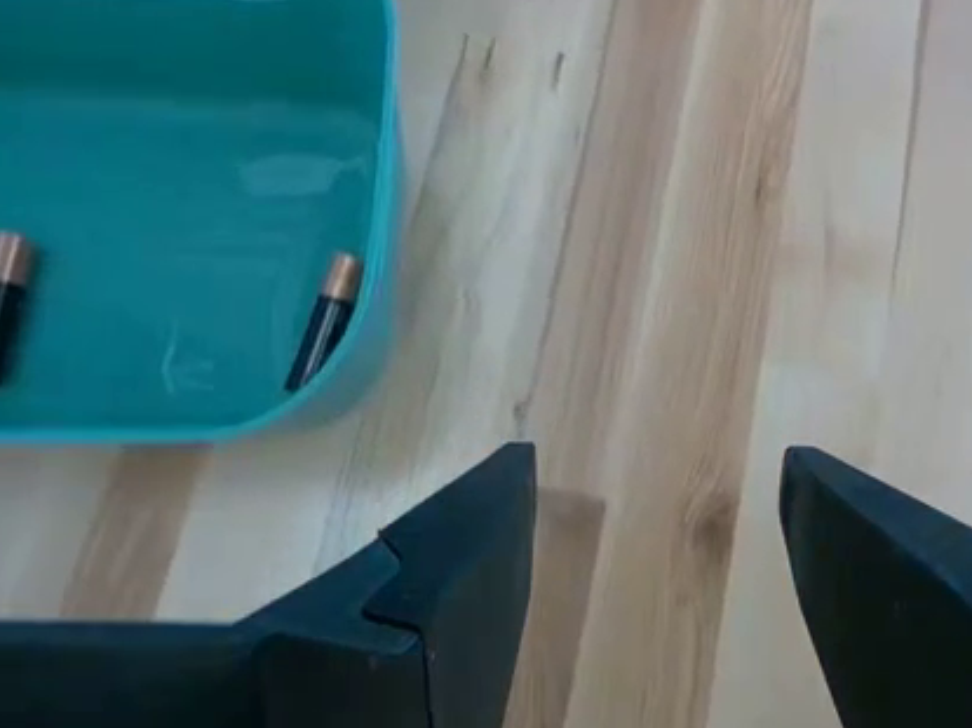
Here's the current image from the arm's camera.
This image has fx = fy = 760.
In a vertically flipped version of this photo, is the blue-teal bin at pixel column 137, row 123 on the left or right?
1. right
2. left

2

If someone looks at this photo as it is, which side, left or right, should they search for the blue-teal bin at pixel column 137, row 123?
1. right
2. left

2

